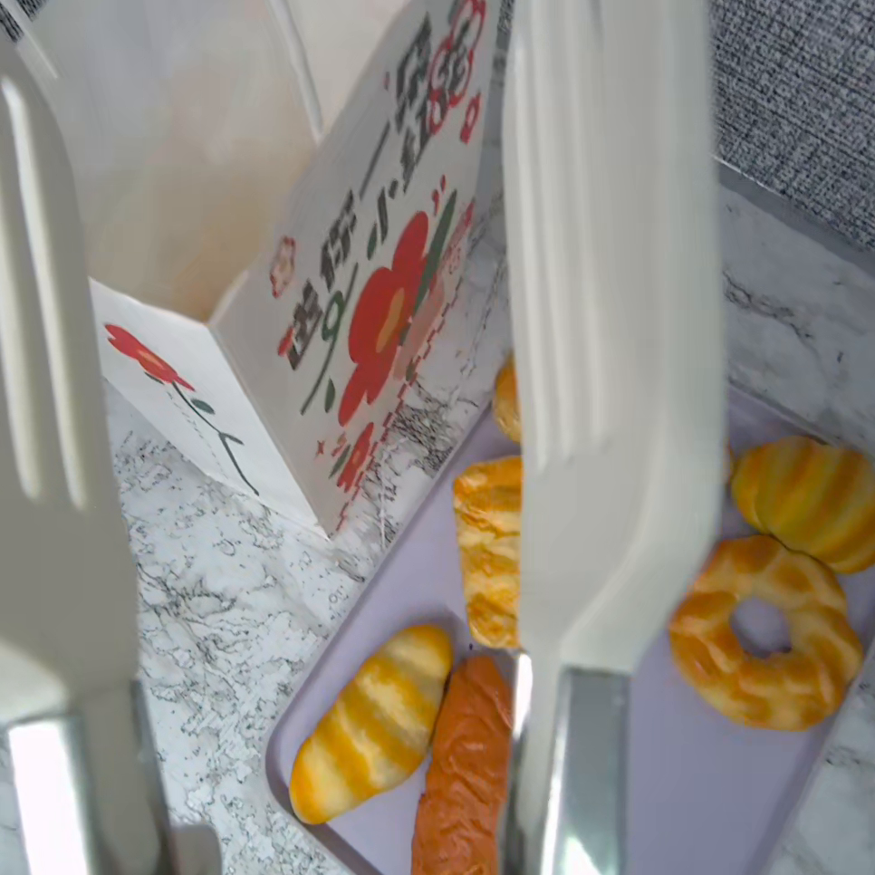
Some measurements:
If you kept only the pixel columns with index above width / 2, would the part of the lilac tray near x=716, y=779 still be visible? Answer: Yes
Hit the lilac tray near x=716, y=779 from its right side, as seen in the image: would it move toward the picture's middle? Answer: Yes
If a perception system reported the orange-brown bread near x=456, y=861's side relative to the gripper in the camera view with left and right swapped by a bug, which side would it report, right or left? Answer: Left
